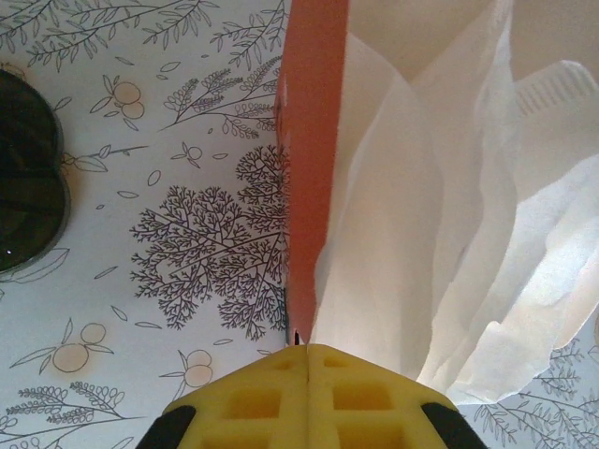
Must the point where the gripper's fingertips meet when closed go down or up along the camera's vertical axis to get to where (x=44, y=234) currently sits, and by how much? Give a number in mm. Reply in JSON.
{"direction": "up", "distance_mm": 32}

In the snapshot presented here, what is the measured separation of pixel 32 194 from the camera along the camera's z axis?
127 mm

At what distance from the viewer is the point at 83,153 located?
14.5 centimetres

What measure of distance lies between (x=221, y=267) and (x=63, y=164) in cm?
7.4

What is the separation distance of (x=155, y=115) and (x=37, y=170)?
0.05 metres

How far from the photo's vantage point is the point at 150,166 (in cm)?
15.2

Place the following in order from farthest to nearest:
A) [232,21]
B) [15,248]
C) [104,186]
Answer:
1. [232,21]
2. [104,186]
3. [15,248]

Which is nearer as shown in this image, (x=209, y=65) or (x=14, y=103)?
(x=14, y=103)

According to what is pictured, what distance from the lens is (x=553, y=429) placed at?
8.07 inches

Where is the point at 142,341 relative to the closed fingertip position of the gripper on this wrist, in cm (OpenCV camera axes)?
(-6.5, 1.1, 5.1)

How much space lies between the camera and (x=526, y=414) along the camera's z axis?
0.20 meters

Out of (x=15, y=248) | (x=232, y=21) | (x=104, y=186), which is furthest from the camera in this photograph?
(x=232, y=21)

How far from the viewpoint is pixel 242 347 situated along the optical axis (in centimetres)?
15.6

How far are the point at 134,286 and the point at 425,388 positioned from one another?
11.9 cm

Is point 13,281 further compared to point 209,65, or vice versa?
point 209,65

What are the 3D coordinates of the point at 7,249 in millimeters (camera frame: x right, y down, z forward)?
(-101, 9, 123)

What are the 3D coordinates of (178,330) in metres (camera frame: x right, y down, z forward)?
(-0.051, 0.044, 0.149)

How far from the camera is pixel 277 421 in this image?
0.193 ft

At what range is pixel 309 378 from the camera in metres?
0.07

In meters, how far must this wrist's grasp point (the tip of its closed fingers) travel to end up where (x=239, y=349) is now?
0.07

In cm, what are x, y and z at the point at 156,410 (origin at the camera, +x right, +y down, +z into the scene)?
(-5.8, 7.4, 14.3)

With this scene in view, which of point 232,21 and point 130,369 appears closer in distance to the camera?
point 130,369

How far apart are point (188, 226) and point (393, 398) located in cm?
11.4

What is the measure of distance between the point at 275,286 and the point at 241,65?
0.10 metres

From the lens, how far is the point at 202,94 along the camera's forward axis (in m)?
0.16

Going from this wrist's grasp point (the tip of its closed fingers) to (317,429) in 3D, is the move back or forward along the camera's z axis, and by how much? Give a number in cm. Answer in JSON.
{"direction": "back", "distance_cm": 3.7}
